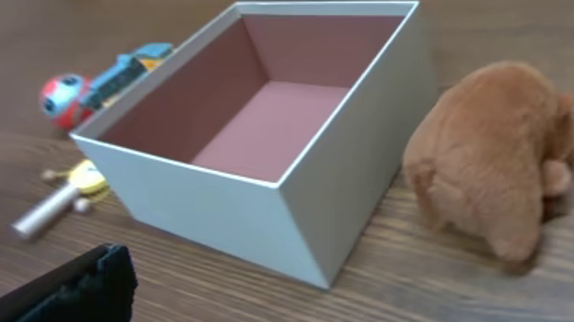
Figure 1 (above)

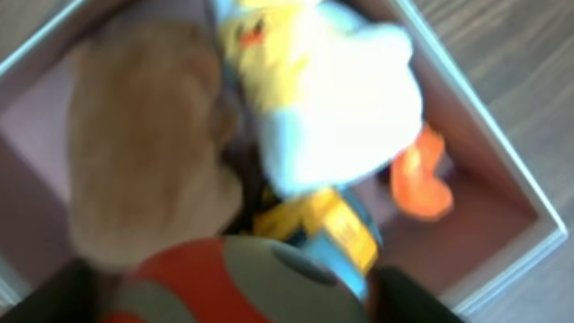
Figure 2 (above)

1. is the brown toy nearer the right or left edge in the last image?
left
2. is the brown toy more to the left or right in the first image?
right
